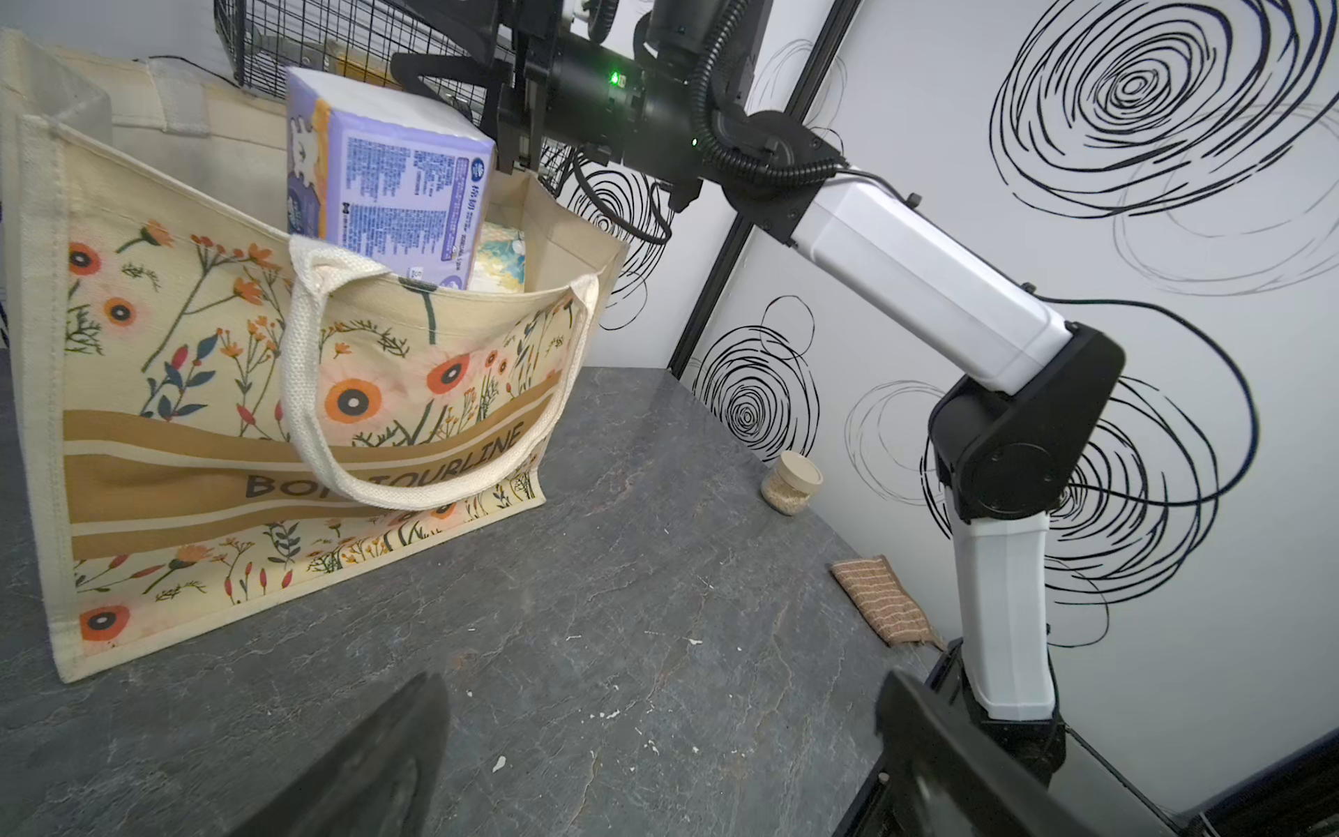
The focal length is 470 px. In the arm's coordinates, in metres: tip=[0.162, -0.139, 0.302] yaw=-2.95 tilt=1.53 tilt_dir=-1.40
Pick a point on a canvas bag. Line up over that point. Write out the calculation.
Canvas bag: pixel (182, 463)
Where the gripper would land: below the picture
Offset right in the picture ≈ -0.229 m
Offset up in the picture ≈ 0.168 m
Picture right, in the arm's axes = (cos(yaw), sin(yaw)) = (cos(-2.95), sin(-2.95)) = (-0.982, -0.190)
Picture up, in the arm's axes = (-sin(yaw), cos(yaw)) = (0.190, -0.982)
Move = offset right · picture right + offset up · picture up = -0.229 · (-0.982, -0.190) + 0.168 · (0.190, -0.982) = (0.257, -0.121) m
Target = tip + move = (0.162, -0.139) + (0.257, -0.121) = (0.419, -0.260) m
Distance to move = √(0.257² + (-0.121)²) = 0.284 m
Lined up before the move (within 0.02 m)? 0.284 ≥ 0.02, so no
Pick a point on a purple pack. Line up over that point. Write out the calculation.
Purple pack: pixel (404, 187)
Where the gripper would land: below the picture
Offset right in the picture ≈ -0.161 m
Offset up in the picture ≈ 0.234 m
Picture right, in the arm's axes = (cos(yaw), sin(yaw)) = (cos(-2.95), sin(-2.95)) = (-0.982, -0.190)
Picture up, in the arm's axes = (-sin(yaw), cos(yaw)) = (0.190, -0.982)
Move = offset right · picture right + offset up · picture up = -0.161 · (-0.982, -0.190) + 0.234 · (0.190, -0.982) = (0.203, -0.199) m
Target = tip + move = (0.162, -0.139) + (0.203, -0.199) = (0.365, -0.338) m
Distance to move = √(0.203² + (-0.199)²) = 0.284 m
Lined up before the move (within 0.02 m)? 0.284 ≥ 0.02, so no
